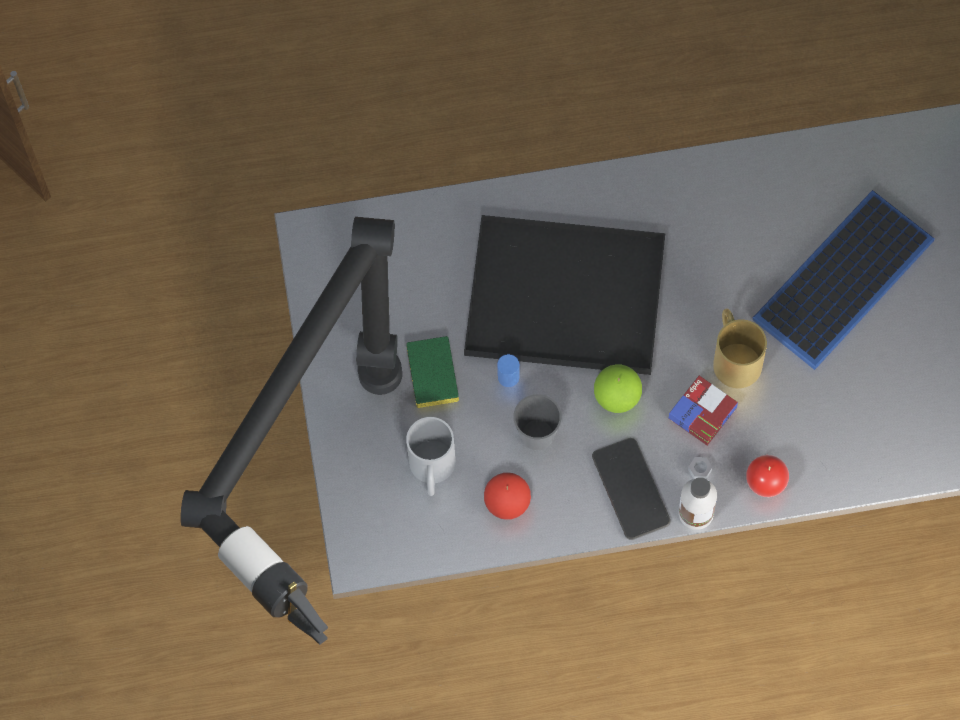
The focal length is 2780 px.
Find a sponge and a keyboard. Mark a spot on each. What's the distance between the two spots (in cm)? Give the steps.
Sponge: pixel (432, 372), depth ≈ 441.6 cm
Keyboard: pixel (843, 279), depth ≈ 447.0 cm
Offset in the image plane ≈ 67.5 cm
Depth offset = 447.0 - 441.6 = 5.4 cm
Total distance = √(offset in the image plane² + depth offset²) = √(67.5² + 5.4²) = 67.7 cm
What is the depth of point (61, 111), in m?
5.341
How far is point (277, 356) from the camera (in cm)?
514.9
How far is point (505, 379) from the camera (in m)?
4.401
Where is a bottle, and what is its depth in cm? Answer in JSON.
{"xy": [697, 503], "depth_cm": 424.6}
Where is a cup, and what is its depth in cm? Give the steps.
Position in the image: (537, 420)
Edges: (527, 396), (550, 443)
Apparent span = √((550 - 527)² + (443 - 396)²) = 52 px
True span ≈ 8.5 cm
Depth = focal length × true span / apparent span = 2780 × 8.5 / 52 = 454.4 cm
